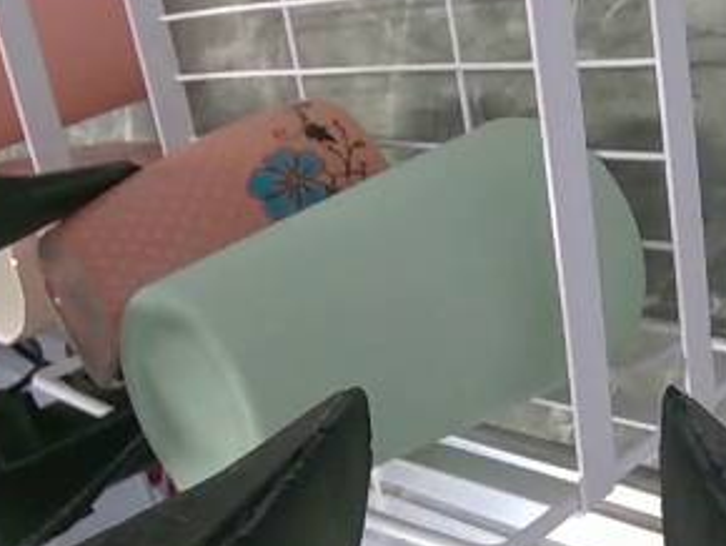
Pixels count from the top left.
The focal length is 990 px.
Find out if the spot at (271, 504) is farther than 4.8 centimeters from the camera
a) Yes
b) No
a)
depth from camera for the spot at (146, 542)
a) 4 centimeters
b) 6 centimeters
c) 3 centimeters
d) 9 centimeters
d)
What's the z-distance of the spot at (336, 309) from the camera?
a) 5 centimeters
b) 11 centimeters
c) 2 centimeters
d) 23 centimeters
d)
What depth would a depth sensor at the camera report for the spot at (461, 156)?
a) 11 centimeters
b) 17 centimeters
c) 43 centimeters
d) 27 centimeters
d)
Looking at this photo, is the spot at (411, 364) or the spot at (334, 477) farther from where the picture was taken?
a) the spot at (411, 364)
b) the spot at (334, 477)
a)
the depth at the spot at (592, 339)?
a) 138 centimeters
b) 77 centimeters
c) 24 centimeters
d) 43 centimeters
c)
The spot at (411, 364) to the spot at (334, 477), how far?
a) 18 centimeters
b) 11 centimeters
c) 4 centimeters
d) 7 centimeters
b)
